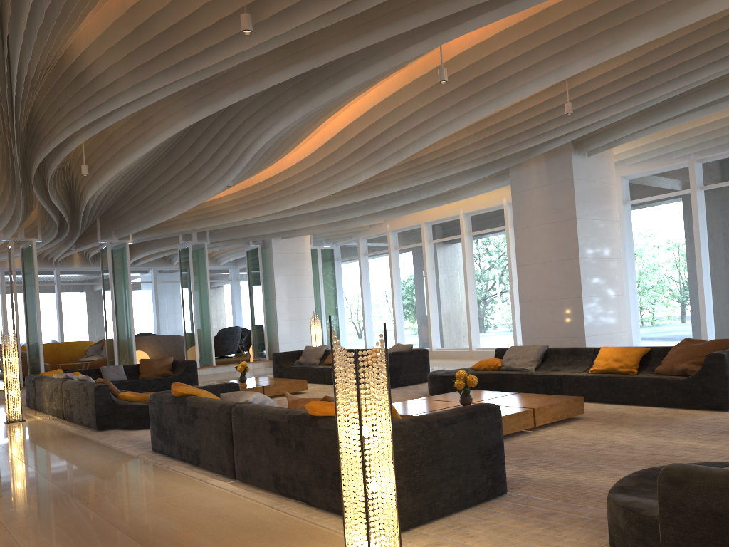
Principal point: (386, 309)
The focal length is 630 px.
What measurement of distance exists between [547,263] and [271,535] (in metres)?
7.89

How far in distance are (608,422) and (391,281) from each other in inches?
455

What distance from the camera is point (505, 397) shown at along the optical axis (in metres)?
6.69

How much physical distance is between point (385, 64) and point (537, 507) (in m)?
4.28

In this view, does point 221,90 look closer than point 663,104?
Yes

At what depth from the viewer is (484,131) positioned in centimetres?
952

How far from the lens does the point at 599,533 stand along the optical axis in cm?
316

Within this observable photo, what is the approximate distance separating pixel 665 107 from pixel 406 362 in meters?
5.23

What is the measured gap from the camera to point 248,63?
20.5 ft

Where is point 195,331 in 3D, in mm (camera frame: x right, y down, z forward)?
(-4883, 552, 16144)

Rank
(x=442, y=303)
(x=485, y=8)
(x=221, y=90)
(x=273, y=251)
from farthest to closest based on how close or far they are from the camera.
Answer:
(x=273, y=251)
(x=442, y=303)
(x=221, y=90)
(x=485, y=8)

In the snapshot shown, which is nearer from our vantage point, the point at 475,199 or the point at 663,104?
the point at 663,104

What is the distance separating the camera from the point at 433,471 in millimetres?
3498

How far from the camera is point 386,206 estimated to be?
13779mm

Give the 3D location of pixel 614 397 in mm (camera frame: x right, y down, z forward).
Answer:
(2527, 966, 7008)

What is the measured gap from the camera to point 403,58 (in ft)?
19.1

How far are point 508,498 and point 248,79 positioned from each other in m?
4.76

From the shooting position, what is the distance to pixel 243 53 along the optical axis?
18.2 feet

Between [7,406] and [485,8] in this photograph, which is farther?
[7,406]

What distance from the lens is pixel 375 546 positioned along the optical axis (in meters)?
2.66

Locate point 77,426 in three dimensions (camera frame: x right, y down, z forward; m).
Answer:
(-4.04, 1.53, 8.27)

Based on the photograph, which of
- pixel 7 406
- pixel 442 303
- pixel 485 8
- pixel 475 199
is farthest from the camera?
pixel 442 303

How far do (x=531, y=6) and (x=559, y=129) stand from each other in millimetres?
4065
